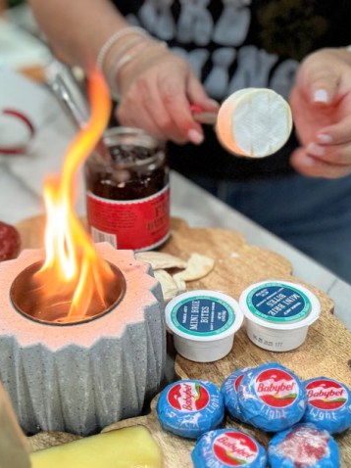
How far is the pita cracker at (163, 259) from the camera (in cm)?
82.7
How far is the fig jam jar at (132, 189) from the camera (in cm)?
83.1
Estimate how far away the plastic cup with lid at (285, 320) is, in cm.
69.8
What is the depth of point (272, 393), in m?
0.595
